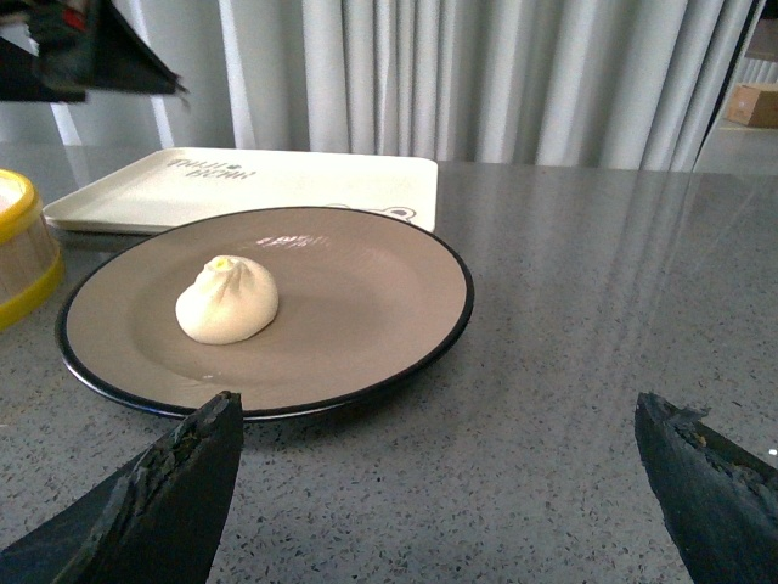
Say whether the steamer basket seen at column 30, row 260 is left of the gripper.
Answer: yes
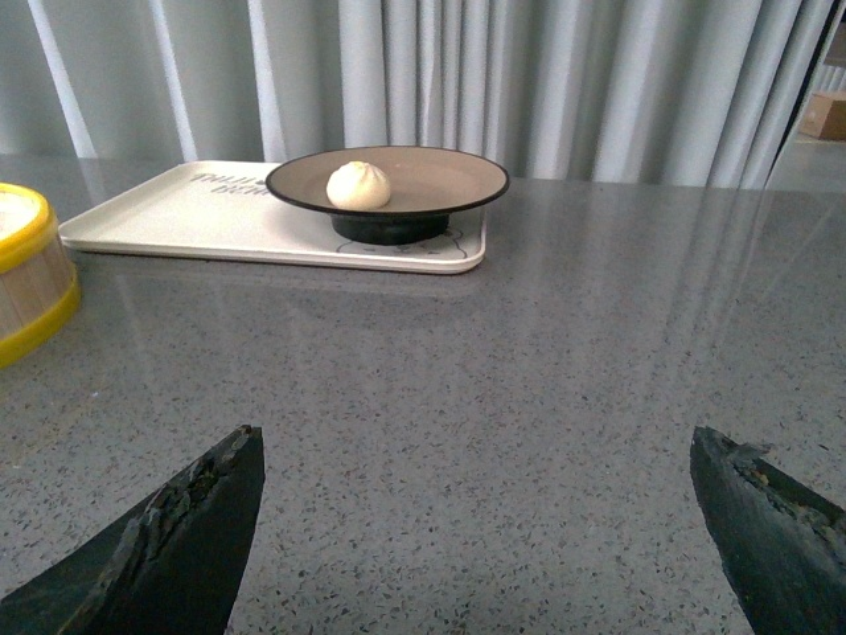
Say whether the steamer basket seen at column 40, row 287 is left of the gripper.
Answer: yes
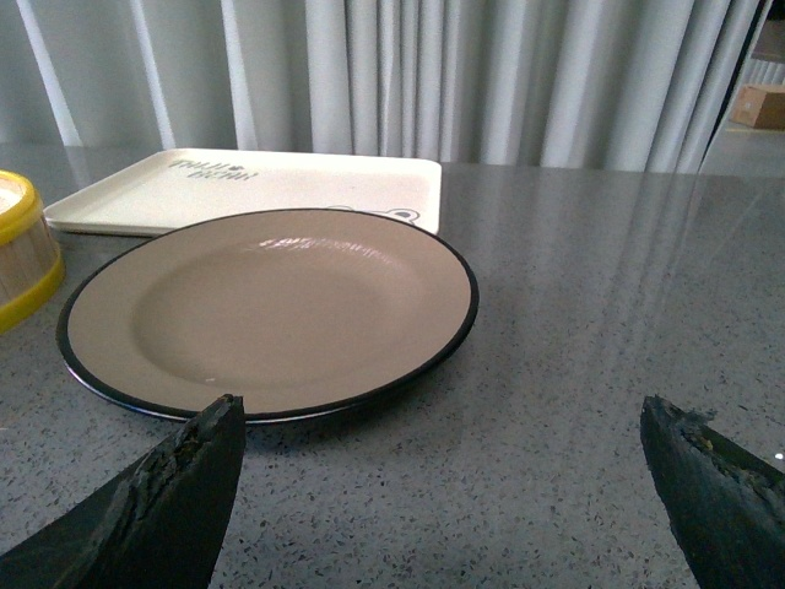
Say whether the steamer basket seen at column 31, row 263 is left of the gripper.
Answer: yes
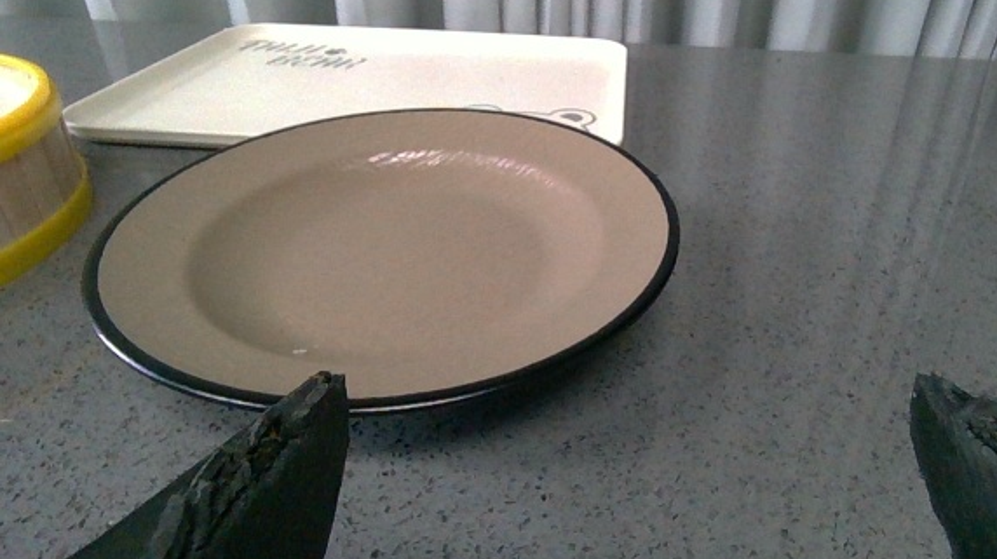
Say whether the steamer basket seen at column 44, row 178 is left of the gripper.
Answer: yes
